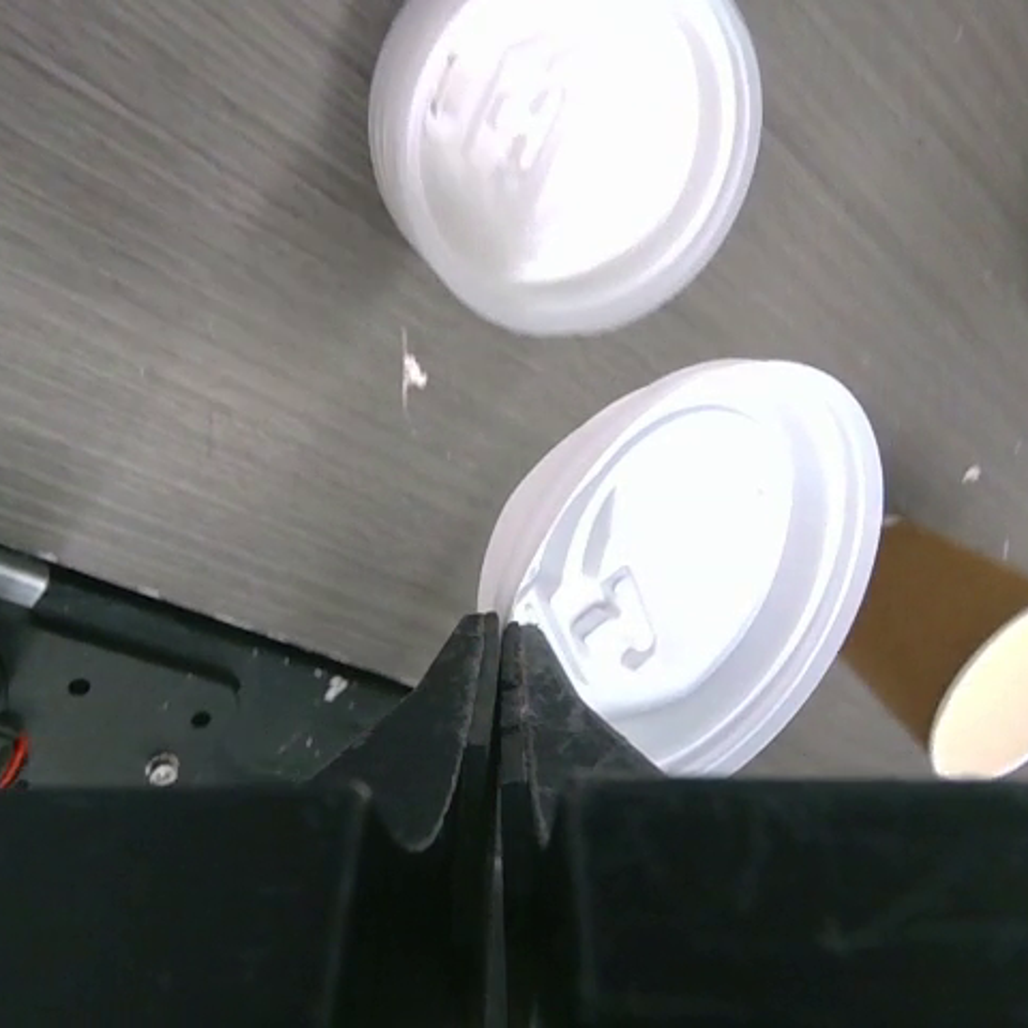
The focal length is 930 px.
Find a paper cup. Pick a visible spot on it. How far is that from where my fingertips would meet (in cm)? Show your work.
Where the fingertips would meet: at (496, 631), depth ≈ 14.9 cm
Paper cup: at (975, 647), depth ≈ 32.6 cm
Ahead = object depth - fingertip depth = 32.6 - 14.9 = 17.7 cm
Right of the fingertips ≈ 16.7 cm
Down from the fingertips ≈ 2.7 cm
Straight-line distance = sqrt(ahead^2 + right^2 + down^2) = sqrt(17.7^2 + 16.7^2 + 2.7^2) = 24.5 cm
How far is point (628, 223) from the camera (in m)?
0.231
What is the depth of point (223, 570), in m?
0.290
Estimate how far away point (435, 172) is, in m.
0.208
